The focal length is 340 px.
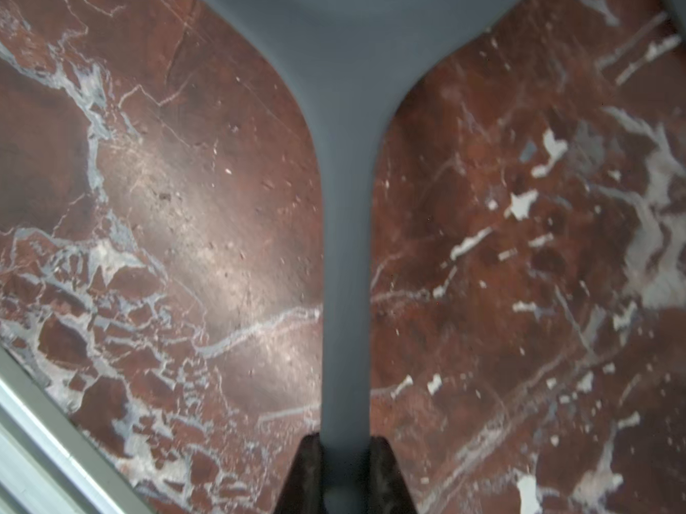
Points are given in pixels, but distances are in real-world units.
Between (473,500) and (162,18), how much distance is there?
0.790ft

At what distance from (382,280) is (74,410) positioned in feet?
0.52

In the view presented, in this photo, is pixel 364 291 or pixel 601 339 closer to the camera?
pixel 364 291

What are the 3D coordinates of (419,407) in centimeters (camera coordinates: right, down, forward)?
(3.5, 6.5, 16.1)

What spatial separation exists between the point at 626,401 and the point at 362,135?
0.17 meters

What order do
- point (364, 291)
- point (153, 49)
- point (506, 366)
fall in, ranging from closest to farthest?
point (364, 291), point (153, 49), point (506, 366)

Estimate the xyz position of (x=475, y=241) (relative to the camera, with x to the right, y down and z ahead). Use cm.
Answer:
(5.6, -0.6, 14.6)

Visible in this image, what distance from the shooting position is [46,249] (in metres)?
0.15

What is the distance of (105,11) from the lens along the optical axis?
0.13 metres

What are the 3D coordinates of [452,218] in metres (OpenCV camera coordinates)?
(0.046, -0.015, 0.145)

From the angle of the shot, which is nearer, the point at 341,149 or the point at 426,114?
the point at 341,149

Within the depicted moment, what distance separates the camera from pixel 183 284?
0.499 feet

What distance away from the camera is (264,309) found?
0.15m

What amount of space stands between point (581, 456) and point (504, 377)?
54mm

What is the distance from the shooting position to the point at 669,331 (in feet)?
0.50

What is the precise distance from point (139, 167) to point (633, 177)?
0.20m

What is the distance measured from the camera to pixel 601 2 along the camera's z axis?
12.9cm

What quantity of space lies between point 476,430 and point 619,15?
0.555ft

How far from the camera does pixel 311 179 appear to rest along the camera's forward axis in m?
0.14

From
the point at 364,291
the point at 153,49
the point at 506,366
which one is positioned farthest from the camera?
the point at 506,366

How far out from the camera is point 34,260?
152mm

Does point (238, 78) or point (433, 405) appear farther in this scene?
point (433, 405)

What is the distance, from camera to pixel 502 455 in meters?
0.17
